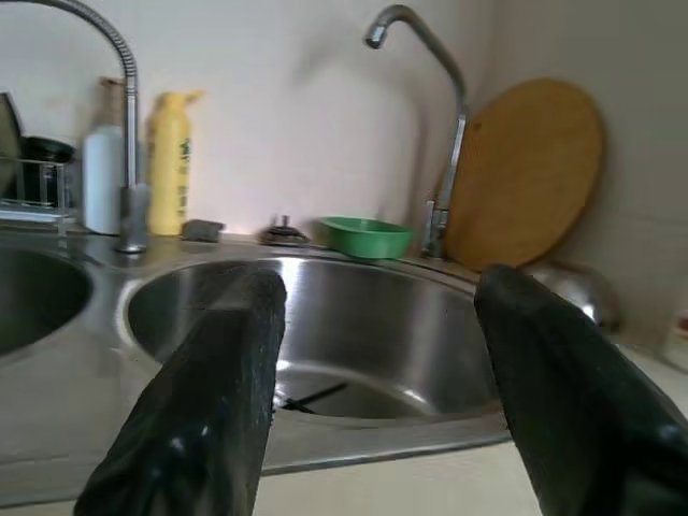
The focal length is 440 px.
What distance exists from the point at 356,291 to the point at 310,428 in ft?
1.25

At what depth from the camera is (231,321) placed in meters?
0.07

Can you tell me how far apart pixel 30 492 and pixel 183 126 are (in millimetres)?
484

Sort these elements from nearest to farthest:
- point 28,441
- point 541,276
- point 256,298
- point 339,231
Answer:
point 256,298, point 28,441, point 541,276, point 339,231

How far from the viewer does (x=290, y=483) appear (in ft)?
0.59

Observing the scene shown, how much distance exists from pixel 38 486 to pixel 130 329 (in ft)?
0.56

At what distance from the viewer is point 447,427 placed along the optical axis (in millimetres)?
239

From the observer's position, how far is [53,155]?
526 mm

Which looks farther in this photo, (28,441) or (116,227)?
(116,227)

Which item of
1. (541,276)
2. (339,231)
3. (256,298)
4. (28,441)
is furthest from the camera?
(339,231)

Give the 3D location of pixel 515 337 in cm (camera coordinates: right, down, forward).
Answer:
(3.1, 1.5, 7.9)

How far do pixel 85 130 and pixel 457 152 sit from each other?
51.4cm

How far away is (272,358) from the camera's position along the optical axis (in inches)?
3.47

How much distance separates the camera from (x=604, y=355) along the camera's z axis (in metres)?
0.06

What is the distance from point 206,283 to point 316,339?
169 millimetres

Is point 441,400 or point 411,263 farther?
point 411,263

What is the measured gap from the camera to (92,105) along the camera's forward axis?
0.56 m

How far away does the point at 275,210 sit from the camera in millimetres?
673

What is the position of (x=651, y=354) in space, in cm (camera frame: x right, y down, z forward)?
(28.1, 9.3, 39.6)

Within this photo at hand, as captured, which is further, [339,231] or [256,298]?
[339,231]

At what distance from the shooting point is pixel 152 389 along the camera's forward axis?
0.201 ft

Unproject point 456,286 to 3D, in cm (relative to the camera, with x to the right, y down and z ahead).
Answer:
(14.1, 4.3, 55.1)

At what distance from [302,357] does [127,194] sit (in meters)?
0.30
